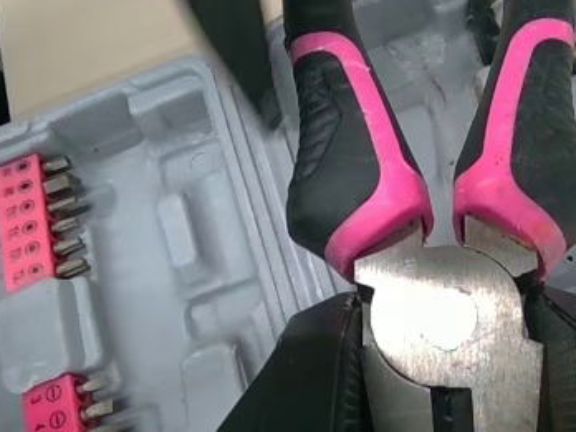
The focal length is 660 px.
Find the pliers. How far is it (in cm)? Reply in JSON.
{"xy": [452, 366], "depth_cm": 8.2}
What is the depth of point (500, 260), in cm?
8.9
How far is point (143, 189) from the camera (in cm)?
21.4
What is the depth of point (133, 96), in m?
0.212
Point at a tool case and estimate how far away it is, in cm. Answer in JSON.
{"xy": [187, 295], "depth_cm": 19.6}
